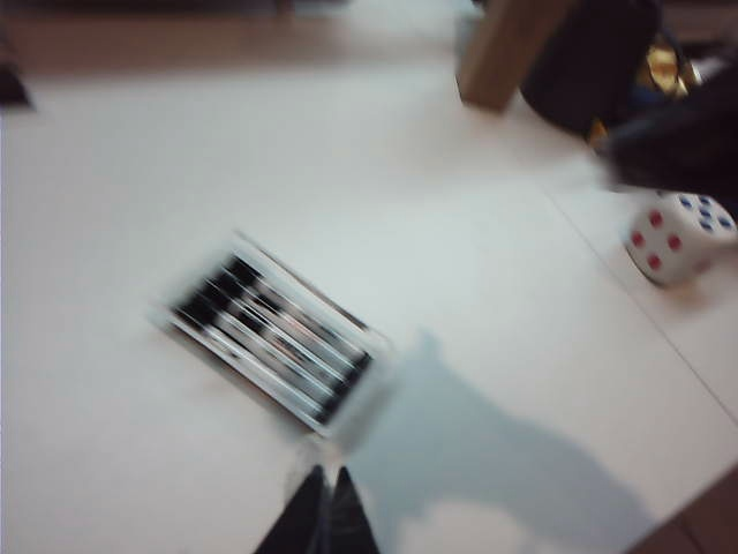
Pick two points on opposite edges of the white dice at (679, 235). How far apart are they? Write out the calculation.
True size ≈ 9.5 cm
Edges: (651, 197), (702, 266)
Size in the image = √((702 - 651)² + (266 - 197)²) = 86 px
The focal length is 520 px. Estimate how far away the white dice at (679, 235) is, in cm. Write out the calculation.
Depth = focal length × true size / size in the image = 520 × 9.5 / 86 = 57.4 cm
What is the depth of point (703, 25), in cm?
106.5
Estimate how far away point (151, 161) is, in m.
0.490
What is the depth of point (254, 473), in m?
0.367
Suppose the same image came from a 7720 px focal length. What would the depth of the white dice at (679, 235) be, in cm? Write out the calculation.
Depth = focal length × true size / size in the image = 7720 × 9.5 / 86 = 852.8 cm
